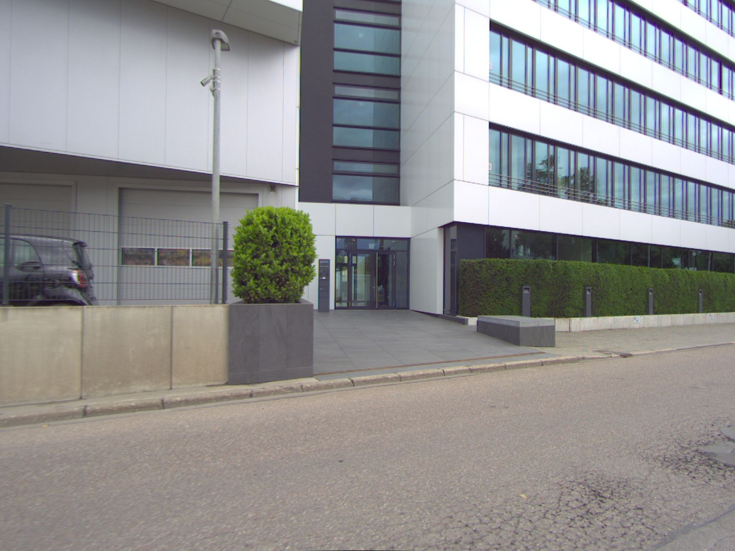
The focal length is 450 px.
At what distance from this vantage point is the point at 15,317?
16.5 ft

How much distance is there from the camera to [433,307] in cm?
1679

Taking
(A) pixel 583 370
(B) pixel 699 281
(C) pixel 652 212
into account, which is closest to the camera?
(A) pixel 583 370

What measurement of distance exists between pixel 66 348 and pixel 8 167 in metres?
10.5

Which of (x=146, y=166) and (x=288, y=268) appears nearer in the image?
(x=288, y=268)

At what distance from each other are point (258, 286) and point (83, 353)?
230cm

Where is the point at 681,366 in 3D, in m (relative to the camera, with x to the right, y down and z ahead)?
(6.02, 1.68, 8.73)

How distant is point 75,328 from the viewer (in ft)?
17.3

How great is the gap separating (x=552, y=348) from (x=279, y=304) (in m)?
6.43

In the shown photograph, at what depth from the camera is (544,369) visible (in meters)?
8.07

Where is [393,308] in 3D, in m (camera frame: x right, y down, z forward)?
(1.09, 1.33, 19.09)

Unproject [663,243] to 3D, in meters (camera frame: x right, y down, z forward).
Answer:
(14.67, -1.54, 22.58)

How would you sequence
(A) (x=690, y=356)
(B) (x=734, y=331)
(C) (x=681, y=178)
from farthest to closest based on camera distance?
(C) (x=681, y=178) > (B) (x=734, y=331) > (A) (x=690, y=356)

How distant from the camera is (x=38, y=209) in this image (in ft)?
42.6

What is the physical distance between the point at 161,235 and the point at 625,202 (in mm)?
19885

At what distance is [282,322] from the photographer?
6597 mm

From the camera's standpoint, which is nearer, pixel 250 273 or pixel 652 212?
pixel 250 273

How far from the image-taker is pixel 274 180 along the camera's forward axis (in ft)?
45.7

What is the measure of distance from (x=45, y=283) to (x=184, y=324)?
6.18 feet

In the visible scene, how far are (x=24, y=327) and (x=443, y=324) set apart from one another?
10.5m

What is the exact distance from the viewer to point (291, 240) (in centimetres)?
691

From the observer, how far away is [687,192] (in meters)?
24.3

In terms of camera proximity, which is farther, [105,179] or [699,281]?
[699,281]
